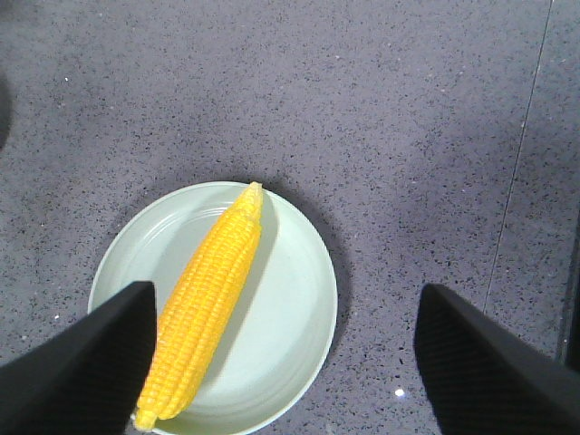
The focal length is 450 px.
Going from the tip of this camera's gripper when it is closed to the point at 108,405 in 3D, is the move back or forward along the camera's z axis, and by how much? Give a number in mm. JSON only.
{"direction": "back", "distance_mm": 31}

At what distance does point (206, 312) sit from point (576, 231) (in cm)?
29.5

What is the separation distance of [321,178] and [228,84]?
14.3 cm

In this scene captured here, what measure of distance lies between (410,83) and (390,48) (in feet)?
0.152

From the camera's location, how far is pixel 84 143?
447mm

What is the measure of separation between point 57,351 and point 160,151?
0.369 metres

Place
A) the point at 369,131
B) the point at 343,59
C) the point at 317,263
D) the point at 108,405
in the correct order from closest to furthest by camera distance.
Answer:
the point at 108,405 < the point at 317,263 < the point at 369,131 < the point at 343,59

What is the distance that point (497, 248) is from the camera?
362mm

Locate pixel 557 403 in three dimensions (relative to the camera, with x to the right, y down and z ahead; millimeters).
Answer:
(40, 30, 67)

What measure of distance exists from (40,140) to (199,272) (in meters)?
0.251

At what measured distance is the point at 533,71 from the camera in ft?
1.373

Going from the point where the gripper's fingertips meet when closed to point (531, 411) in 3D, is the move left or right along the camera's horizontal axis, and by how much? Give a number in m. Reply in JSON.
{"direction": "right", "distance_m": 0.037}

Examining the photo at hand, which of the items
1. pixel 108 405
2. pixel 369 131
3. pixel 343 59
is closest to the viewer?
pixel 108 405

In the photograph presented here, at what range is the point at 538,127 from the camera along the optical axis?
397mm

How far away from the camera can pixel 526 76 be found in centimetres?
41.7

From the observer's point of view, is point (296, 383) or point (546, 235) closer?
point (296, 383)

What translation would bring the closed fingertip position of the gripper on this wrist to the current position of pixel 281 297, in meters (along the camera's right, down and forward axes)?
(-0.006, 0.045, 0.239)

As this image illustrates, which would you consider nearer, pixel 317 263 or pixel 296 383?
pixel 296 383

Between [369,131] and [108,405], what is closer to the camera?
[108,405]

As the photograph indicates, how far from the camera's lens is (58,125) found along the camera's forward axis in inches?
18.11

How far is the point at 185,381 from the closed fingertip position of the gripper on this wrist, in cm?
21.4

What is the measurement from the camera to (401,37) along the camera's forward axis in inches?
17.73

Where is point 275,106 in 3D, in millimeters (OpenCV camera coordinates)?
(-13, -95, 438)

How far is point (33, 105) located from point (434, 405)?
19.58 inches

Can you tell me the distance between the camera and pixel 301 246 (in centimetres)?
36.7

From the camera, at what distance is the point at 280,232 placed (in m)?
0.376

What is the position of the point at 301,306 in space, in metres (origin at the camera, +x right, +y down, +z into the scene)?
(0.010, 0.081, 0.354)
